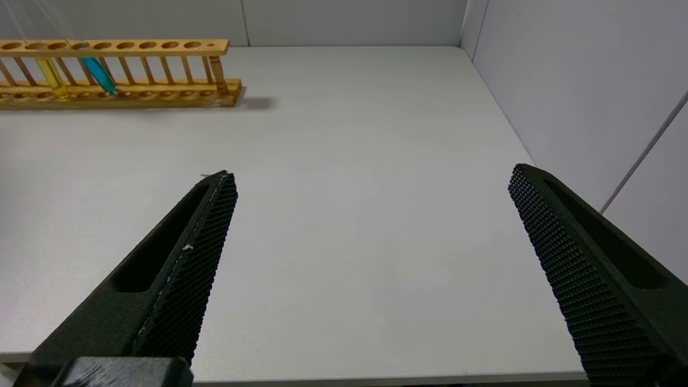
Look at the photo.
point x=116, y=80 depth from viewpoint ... 58.5 cm
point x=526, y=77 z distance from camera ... 52.2 cm
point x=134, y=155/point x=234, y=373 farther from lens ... point x=134, y=155
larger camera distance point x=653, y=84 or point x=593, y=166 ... point x=593, y=166
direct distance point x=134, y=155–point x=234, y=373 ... 31.3 cm
